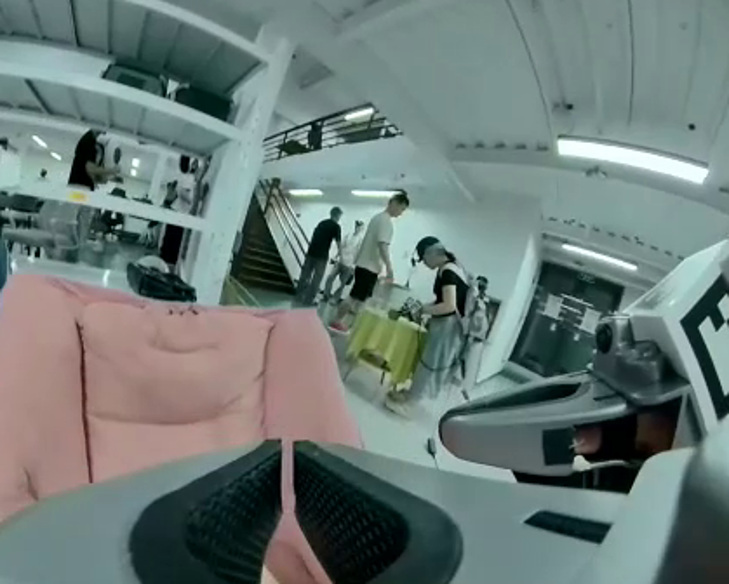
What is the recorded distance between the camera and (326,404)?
502mm

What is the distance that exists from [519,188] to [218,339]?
4001mm

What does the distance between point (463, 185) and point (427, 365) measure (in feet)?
8.31

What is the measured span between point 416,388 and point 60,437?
82.47 inches

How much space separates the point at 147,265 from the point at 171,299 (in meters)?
0.57

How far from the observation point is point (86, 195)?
21.19 inches

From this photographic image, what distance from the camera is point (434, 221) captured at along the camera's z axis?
4.07m

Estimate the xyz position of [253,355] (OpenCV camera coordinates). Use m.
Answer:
(-0.222, 0.130, 0.487)

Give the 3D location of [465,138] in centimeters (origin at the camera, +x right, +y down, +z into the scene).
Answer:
(114.7, -163.4, 268.6)

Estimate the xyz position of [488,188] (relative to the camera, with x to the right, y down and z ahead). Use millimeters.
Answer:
(1793, -1451, 3667)

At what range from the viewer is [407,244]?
166.12 inches

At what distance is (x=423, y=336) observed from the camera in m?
2.10

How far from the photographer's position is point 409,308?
223.4cm

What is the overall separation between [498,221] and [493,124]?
154.2 centimetres

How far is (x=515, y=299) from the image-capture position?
3711 millimetres

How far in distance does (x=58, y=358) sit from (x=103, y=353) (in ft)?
0.23

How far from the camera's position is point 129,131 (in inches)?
34.86

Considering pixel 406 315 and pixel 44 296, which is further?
pixel 406 315

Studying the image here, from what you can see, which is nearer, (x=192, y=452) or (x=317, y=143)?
(x=192, y=452)

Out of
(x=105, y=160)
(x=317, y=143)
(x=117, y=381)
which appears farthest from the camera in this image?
(x=317, y=143)

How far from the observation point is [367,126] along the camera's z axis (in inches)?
162.18

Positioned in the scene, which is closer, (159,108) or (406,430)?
(159,108)

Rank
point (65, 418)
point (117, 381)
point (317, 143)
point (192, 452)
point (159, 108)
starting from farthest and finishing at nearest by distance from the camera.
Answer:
point (317, 143) > point (159, 108) > point (192, 452) > point (117, 381) > point (65, 418)
